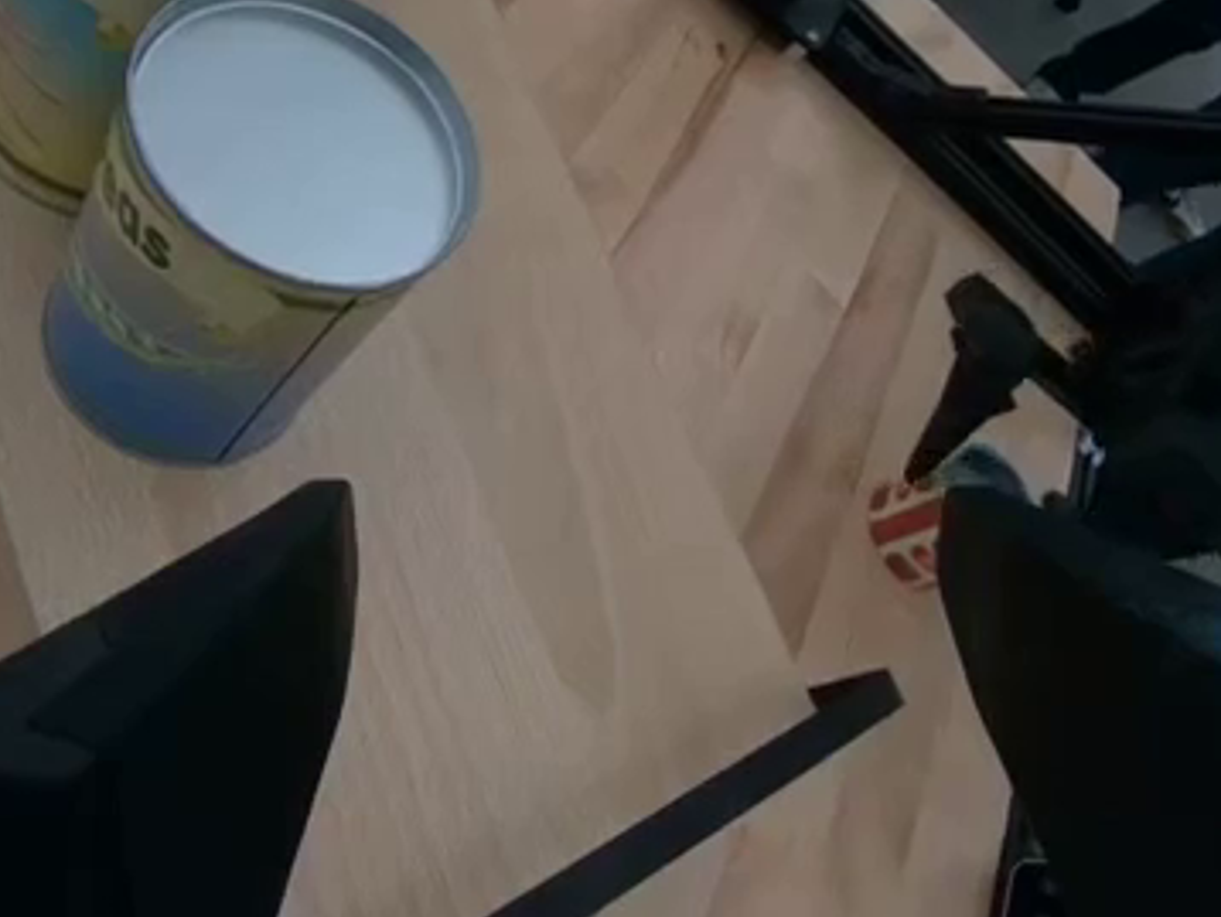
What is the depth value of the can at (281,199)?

Looks like 19.9 centimetres.

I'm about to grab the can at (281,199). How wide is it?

That'd be about 6.1 centimetres.

